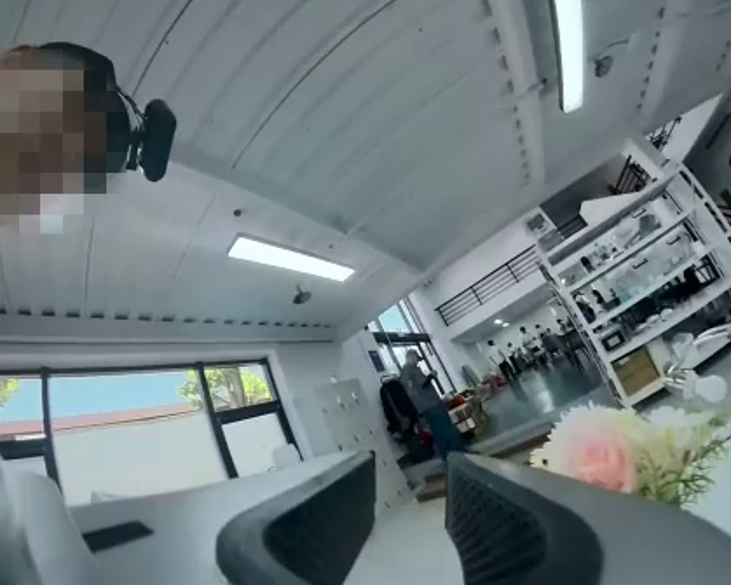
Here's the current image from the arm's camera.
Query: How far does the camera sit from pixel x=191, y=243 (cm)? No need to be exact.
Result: Approximately 196 centimetres.
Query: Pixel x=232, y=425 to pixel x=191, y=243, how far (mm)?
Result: Approximately 2054 millimetres.
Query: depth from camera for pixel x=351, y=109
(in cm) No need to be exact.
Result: Approximately 160 centimetres.
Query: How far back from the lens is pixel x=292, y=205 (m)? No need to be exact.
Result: Approximately 1.95 metres.
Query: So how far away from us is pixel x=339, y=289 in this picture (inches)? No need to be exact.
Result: Approximately 140 inches.
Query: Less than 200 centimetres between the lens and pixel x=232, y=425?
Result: No.
